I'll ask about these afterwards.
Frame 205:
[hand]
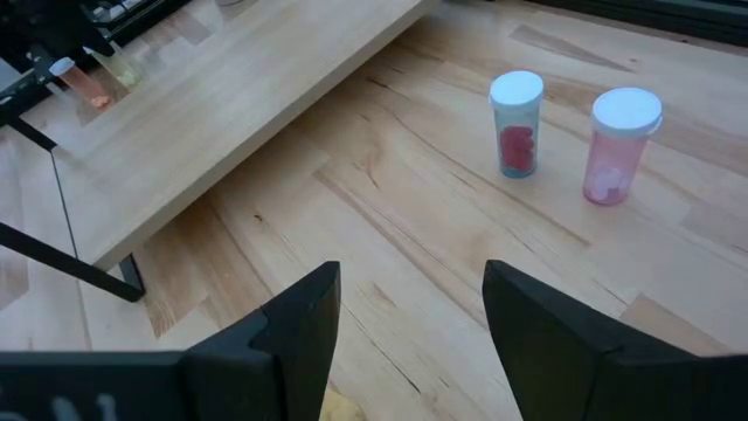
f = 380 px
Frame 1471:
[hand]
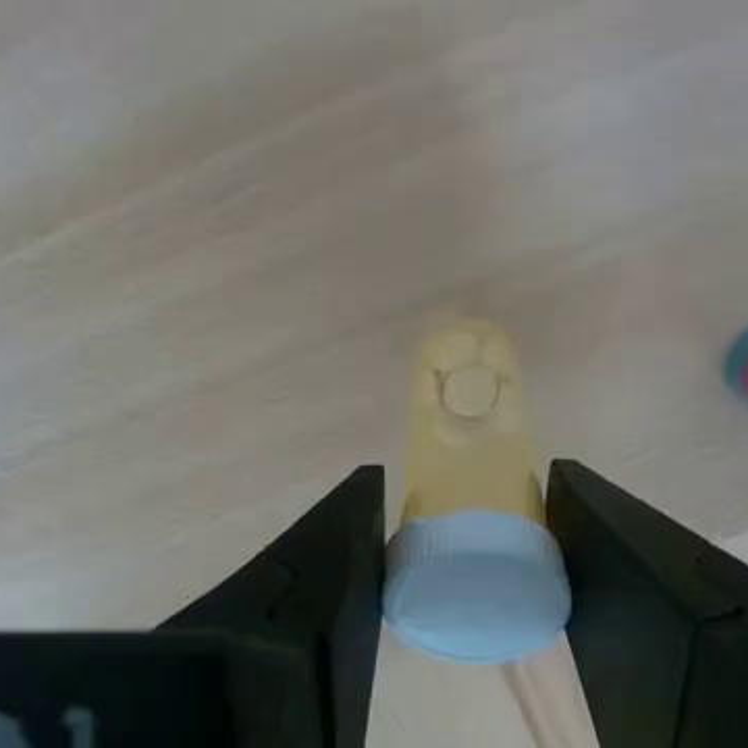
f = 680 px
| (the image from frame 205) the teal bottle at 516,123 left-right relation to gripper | right |
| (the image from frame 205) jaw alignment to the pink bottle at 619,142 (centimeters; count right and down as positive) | 9.9, -2.4 |
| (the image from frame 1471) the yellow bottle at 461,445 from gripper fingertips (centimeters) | 0.9 |
